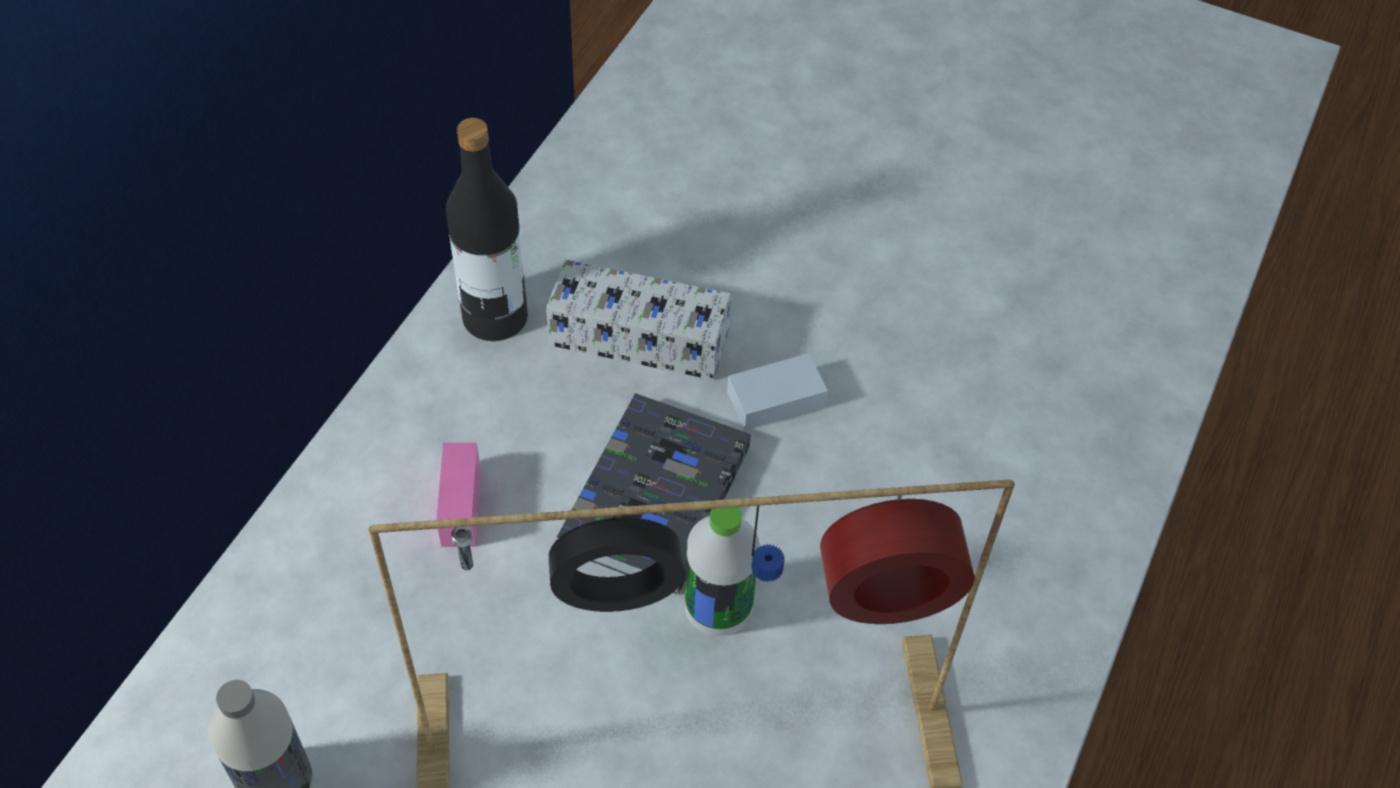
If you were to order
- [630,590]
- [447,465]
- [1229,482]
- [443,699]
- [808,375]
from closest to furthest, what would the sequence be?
[630,590] → [443,699] → [447,465] → [808,375] → [1229,482]

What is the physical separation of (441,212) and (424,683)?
48.91 inches

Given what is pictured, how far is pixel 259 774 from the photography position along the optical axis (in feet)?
4.549

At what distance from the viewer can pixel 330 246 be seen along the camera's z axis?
2.327 meters

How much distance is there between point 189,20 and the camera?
1.822 meters

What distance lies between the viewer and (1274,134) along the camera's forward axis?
6.703 ft

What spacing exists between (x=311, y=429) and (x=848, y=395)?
1062 millimetres

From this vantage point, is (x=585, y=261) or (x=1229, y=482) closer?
(x=585, y=261)

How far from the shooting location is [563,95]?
2.914 metres

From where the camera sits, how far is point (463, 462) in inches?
64.99

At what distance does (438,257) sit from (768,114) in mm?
848

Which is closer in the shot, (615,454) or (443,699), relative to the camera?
(443,699)

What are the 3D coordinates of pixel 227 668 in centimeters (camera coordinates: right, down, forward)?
(-46.8, 27.2, 156.1)

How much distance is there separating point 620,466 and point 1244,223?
854 millimetres

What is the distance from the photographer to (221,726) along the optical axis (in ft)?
4.439

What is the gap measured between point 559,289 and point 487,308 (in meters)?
0.083

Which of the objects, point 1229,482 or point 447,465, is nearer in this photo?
point 447,465

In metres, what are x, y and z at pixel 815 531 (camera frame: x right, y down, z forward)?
(0.123, 0.146, 1.673)

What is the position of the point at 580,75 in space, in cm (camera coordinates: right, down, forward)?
(-24.2, -64.6, 319.6)

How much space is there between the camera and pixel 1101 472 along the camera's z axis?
68.01 inches

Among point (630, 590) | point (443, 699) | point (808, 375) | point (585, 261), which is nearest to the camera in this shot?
point (630, 590)

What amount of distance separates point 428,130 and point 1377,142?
6.253ft

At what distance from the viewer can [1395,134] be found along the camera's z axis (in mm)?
3164
